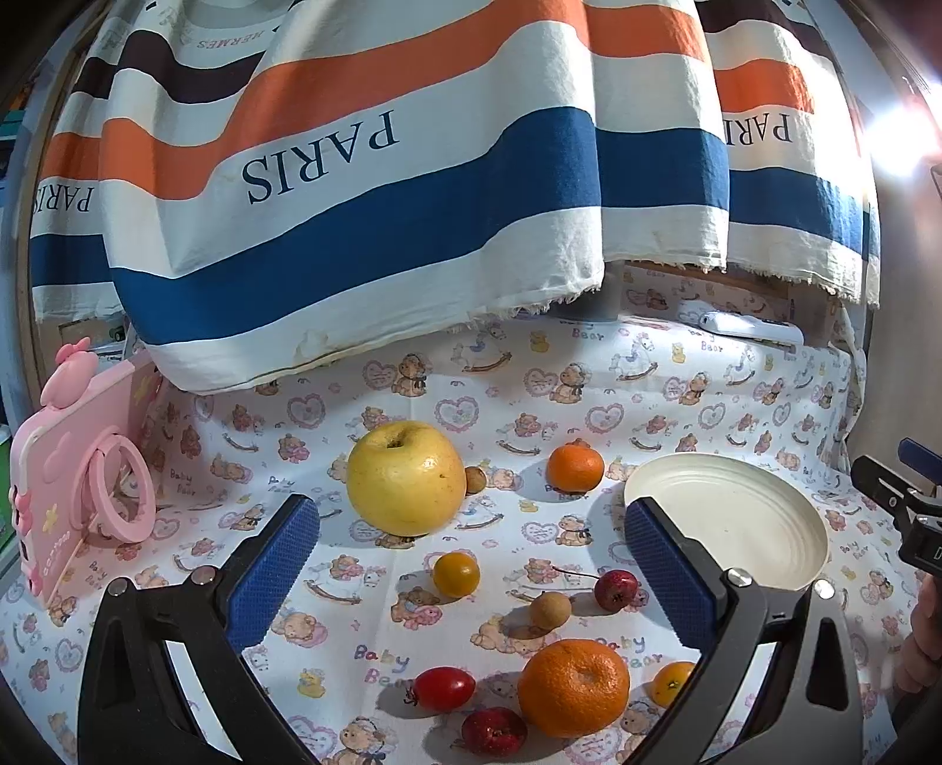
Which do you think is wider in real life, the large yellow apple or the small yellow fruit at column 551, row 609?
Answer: the large yellow apple
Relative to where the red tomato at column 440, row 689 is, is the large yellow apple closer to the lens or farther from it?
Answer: farther
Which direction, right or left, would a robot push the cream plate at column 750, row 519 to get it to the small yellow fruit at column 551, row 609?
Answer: left
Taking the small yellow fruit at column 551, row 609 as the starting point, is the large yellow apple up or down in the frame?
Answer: up
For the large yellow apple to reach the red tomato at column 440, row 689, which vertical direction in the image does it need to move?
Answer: down
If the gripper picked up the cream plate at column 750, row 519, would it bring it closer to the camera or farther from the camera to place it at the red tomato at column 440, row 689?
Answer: closer
